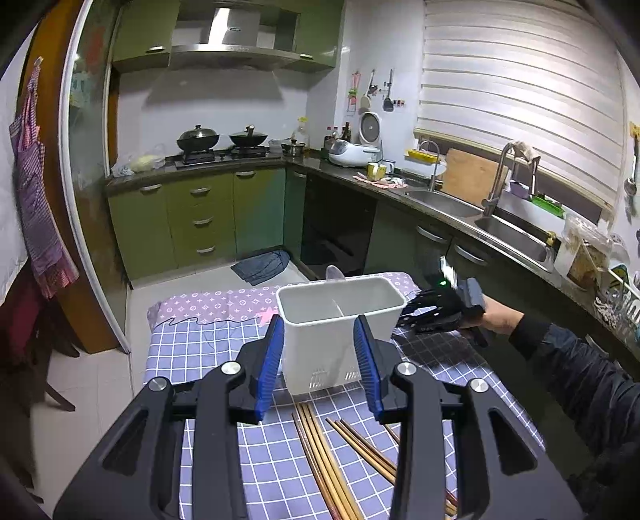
Q1. Say the depth of the sink at 500,228. Roughly is fine.
A1. about 86 cm

Q2. In this picture, how far from the camera is the white utensil holder at 340,320? Roughly is fine.
A2. about 24 cm

Q3. What's the range from the camera to the spot at pixel 480,271? Roughly is fine.
A3. about 74 cm

Q4. Estimate how far from the lens the spot at pixel 303,64 is. Roughly is fine.
A4. about 156 cm

